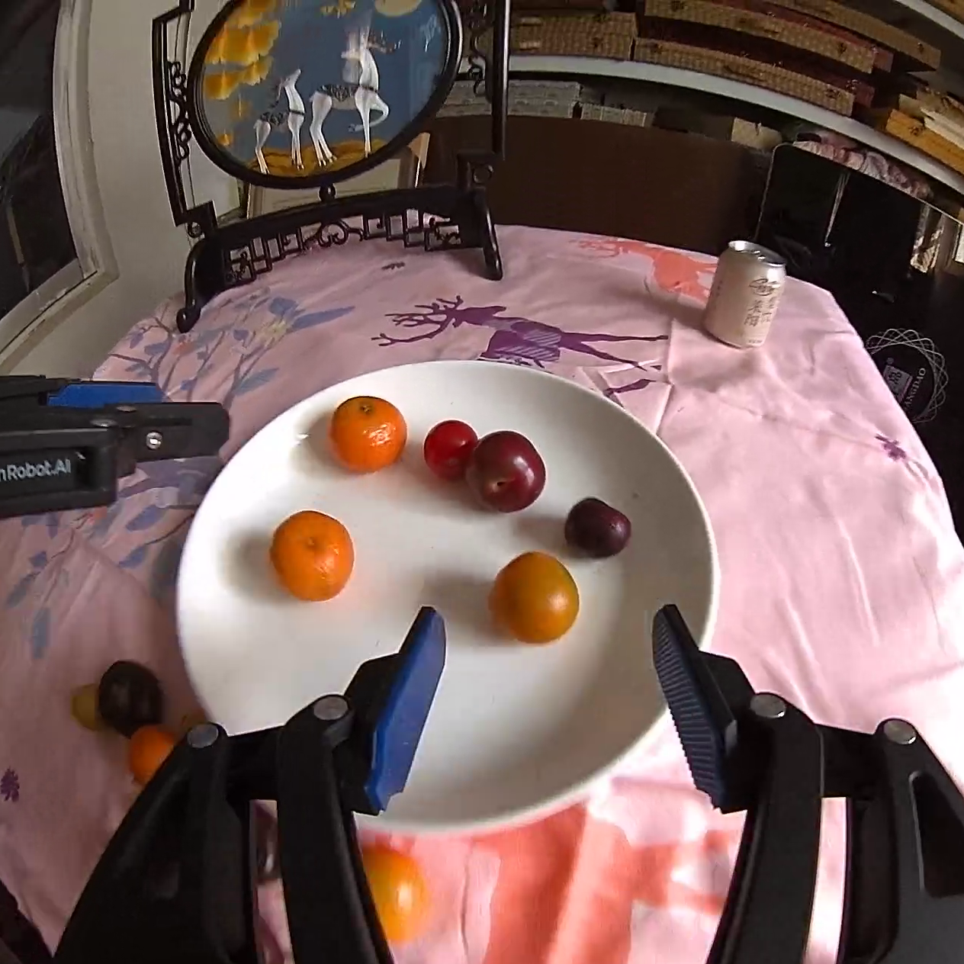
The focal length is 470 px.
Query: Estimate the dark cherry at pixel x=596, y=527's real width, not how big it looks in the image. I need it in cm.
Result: Looks like 3.0cm.
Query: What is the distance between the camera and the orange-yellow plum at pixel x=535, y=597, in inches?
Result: Its depth is about 7.1in.
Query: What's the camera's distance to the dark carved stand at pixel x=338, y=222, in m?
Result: Approximately 0.430m.
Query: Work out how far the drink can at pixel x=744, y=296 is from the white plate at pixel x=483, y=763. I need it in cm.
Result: The distance is about 39.2cm.
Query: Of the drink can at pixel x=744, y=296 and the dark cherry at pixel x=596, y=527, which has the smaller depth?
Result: The dark cherry is the nearer one.
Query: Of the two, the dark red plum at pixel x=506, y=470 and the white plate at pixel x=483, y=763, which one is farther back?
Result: The dark red plum, it's more distant.
